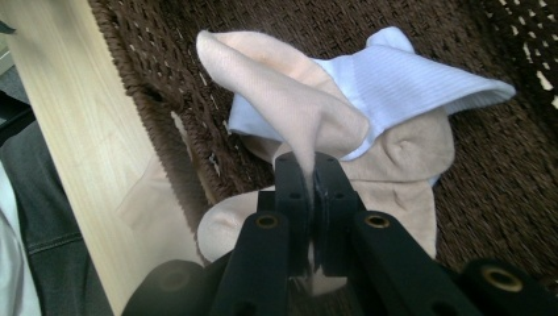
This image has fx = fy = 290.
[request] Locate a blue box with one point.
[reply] I don't see any blue box in this image.
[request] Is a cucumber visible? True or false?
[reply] False
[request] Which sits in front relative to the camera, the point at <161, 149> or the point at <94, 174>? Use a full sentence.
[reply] Of the point at <161, 149> and the point at <94, 174>, the shallower in depth is the point at <161, 149>.
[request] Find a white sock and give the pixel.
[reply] <407, 79>
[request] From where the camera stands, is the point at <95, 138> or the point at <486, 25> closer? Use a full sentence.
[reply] Measured from the camera, the closer of the point at <95, 138> and the point at <486, 25> is the point at <486, 25>.
